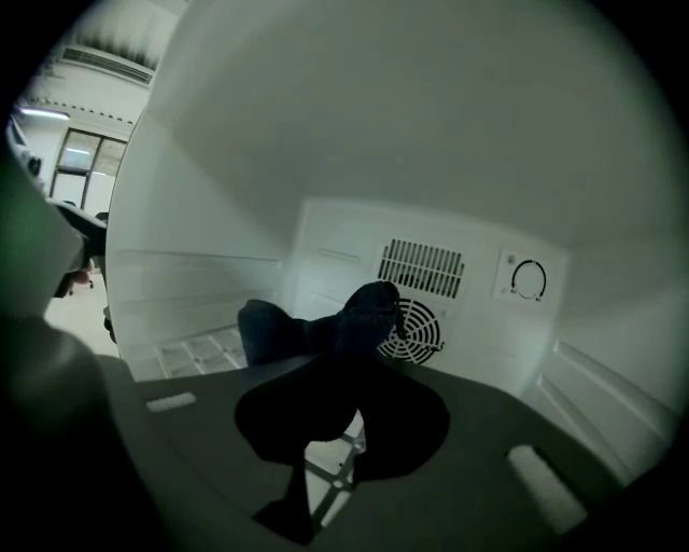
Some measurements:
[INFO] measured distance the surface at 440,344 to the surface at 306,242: 20.8 cm
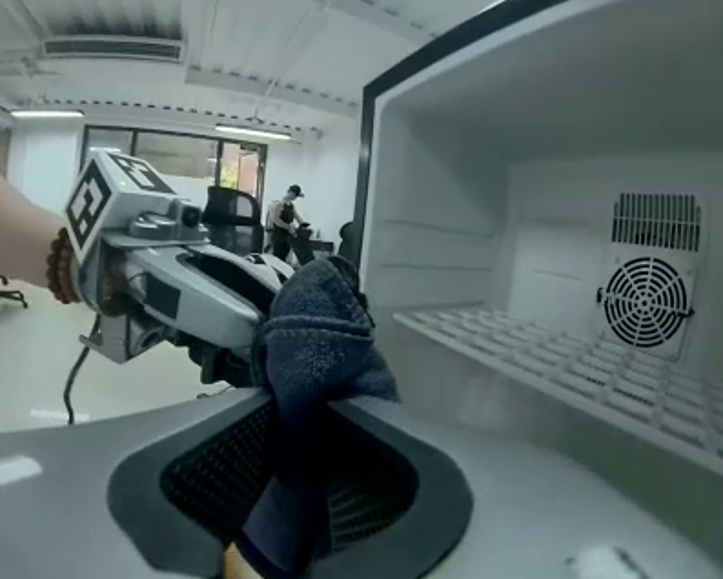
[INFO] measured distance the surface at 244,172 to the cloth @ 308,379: 476.5 cm
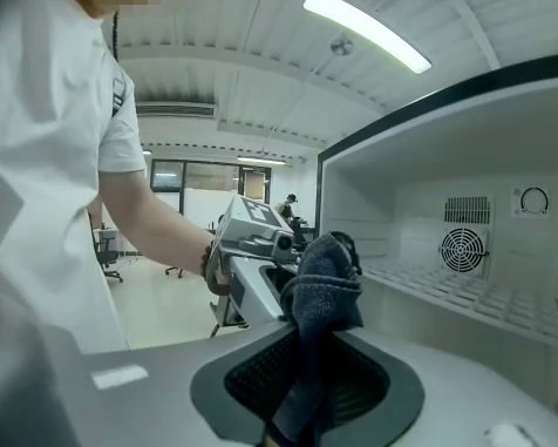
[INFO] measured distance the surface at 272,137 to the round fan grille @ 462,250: 400.1 cm
